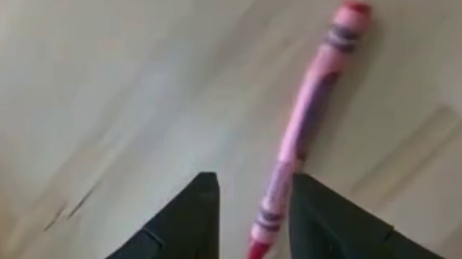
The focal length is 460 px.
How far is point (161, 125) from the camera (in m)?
0.16
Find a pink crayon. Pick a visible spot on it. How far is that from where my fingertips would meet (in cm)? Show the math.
Where the fingertips would meet: pixel (258, 196), depth ≈ 11.0 cm
Pink crayon: pixel (352, 14), depth ≈ 13.1 cm
Ahead = object depth - fingertip depth = 13.1 - 11.0 = 2.1 cm
Right of the fingertips ≈ 2.9 cm
Down from the fingertips ≈ -4.8 cm
Straight-line distance = √(ahead² + right² + down²) = √(2.1² + 2.9² + (-4.8)²) = 6.0 cm
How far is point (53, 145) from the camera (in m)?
0.17
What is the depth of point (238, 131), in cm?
15.2
